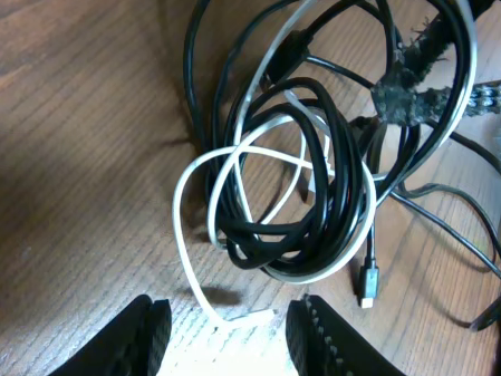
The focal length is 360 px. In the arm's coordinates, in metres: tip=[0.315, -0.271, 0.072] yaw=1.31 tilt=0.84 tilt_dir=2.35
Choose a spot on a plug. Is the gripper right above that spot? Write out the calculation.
Plug: at (369, 270)
Going straight down, the gripper lands at: (139, 298)
Gap right in the picture ≈ 0.145 m
Gap up in the picture ≈ 0.015 m
Picture right, in the arm's axes = (cos(yaw), sin(yaw)) = (cos(1.31), sin(1.31)) = (0.258, 0.966)
Picture up, in the arm's axes = (-sin(yaw), cos(yaw)) = (-0.966, 0.258)
Move = gap right * picture right + gap up * picture up = 0.145 * (0.258, 0.966) + 0.015 * (-0.966, 0.258) = (0.023, 0.144) m
New position = tip + move = (0.315, -0.271) + (0.023, 0.144) = (0.338, -0.127) m
Length of the move = sqrt(0.023^2 + 0.144^2) = 0.146 m
Lined up (within 0.02 m)? 0.146 >= 0.02, so no
